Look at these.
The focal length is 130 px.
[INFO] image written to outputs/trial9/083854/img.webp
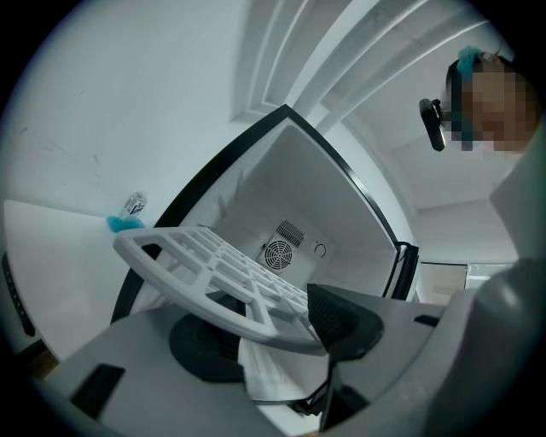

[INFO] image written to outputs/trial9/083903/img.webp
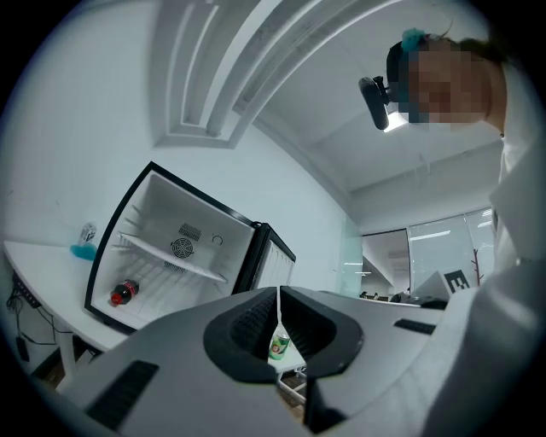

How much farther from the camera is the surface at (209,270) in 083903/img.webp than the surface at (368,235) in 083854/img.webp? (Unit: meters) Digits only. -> 0.214
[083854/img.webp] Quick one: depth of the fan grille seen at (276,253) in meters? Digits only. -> 0.347
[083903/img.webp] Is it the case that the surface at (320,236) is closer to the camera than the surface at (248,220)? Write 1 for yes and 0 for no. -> 0
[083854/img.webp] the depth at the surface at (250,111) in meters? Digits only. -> 0.736
